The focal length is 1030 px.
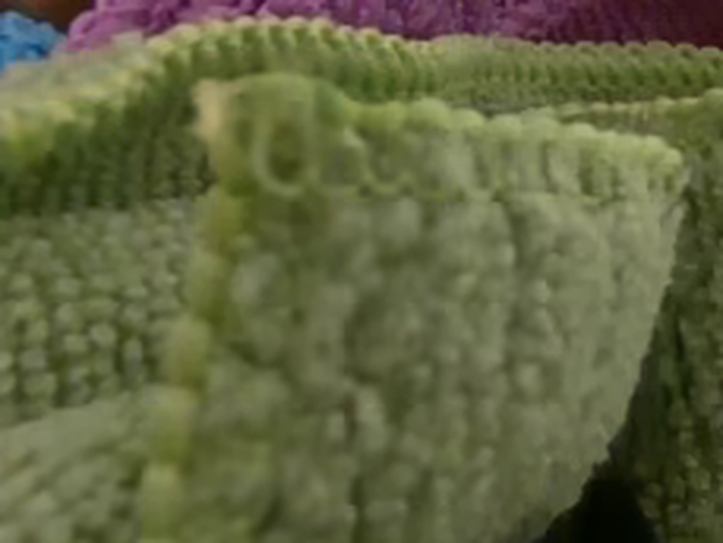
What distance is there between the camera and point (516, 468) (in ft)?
0.232

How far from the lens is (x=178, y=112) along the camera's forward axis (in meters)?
0.085

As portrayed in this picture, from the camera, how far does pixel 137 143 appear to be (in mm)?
85

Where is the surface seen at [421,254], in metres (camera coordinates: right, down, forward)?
(0.004, -0.001, 0.061)

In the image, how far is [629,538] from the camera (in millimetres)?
78

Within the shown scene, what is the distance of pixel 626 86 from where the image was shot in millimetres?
98

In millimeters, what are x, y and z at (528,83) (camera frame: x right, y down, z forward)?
(16, -18, 98)

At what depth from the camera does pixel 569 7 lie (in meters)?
0.127

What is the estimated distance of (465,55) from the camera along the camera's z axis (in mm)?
99

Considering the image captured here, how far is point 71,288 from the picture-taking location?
7.8 centimetres

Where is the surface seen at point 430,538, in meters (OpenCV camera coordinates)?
(0.005, 0.017, 0.067)

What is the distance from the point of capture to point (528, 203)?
2.59 inches

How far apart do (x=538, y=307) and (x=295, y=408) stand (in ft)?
0.060
